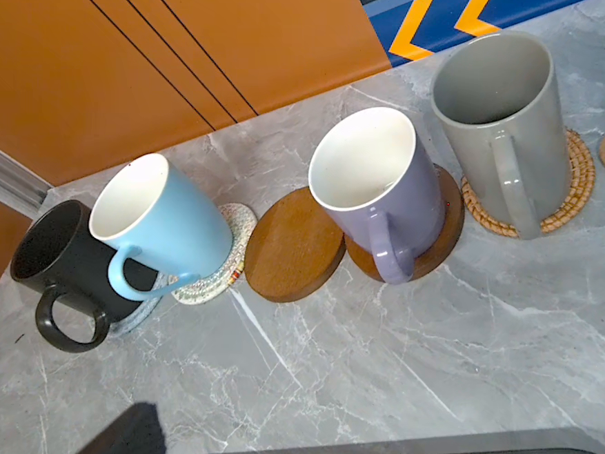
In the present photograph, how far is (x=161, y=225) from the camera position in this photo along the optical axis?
1.407 ft

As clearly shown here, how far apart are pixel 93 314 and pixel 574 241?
0.450 meters

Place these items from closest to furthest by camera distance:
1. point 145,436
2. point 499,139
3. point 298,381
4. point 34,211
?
point 145,436 → point 499,139 → point 298,381 → point 34,211

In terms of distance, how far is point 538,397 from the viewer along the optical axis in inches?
11.15

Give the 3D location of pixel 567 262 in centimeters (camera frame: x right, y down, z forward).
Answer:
(18.9, 2.5, 30.7)

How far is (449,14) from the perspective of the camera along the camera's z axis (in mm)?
482

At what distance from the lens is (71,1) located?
554mm

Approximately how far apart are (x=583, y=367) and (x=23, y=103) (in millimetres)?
728

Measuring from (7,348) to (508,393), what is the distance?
574 millimetres

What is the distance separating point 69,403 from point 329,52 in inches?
16.94

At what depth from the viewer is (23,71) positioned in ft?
2.137

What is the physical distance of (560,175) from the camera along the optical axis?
298mm

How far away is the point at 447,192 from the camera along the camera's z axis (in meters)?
0.382

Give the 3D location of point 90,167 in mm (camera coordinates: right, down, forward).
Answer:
(-316, -94, 800)

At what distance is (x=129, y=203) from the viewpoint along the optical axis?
1.579ft

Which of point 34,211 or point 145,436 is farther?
point 34,211

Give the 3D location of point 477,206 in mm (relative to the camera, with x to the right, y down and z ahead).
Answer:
(145, -16, 365)

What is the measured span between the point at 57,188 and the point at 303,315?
1.763 feet

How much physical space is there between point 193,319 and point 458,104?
32.1cm

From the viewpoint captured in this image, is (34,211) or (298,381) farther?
(34,211)

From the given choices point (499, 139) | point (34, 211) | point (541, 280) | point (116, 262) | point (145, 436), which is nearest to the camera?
point (145, 436)

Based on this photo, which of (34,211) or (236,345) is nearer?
(236,345)

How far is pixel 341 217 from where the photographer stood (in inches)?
12.71
